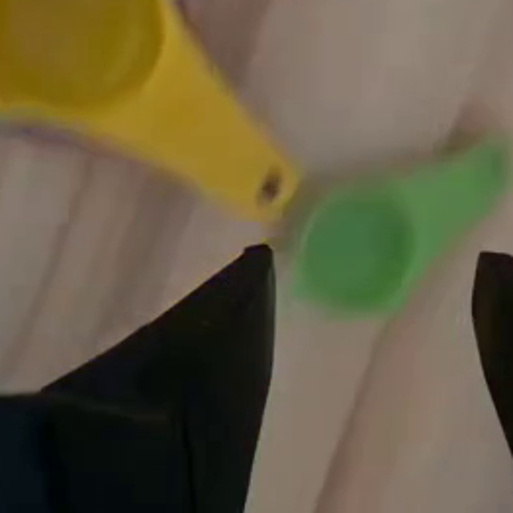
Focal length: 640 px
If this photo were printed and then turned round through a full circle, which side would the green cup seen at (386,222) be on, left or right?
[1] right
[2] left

1

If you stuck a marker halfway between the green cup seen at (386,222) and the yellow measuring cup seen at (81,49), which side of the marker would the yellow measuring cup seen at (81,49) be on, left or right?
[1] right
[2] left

2

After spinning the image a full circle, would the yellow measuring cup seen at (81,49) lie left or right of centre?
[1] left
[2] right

1

